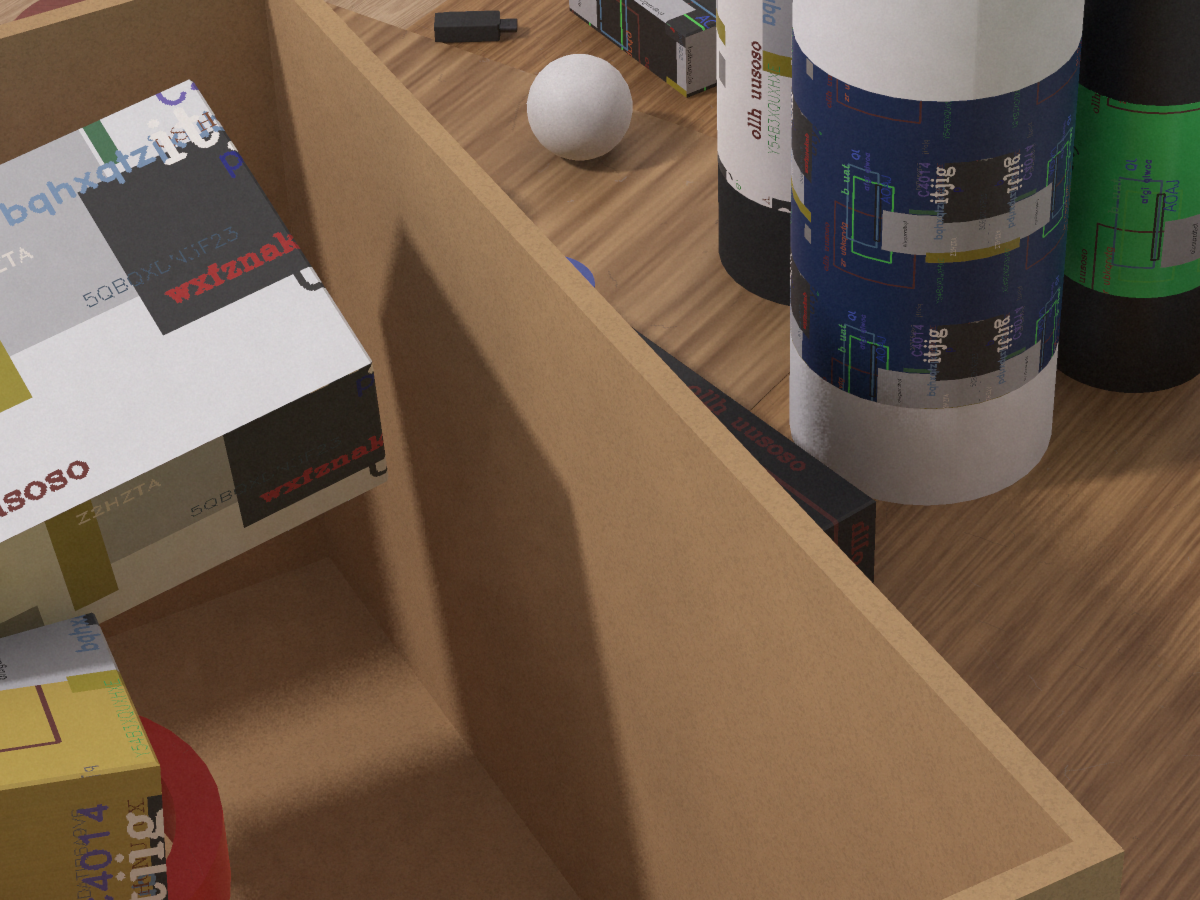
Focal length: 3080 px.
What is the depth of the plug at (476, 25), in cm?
124.0
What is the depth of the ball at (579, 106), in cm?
114.4
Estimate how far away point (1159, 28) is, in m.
0.96
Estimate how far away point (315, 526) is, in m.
0.98
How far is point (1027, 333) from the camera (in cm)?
97.3
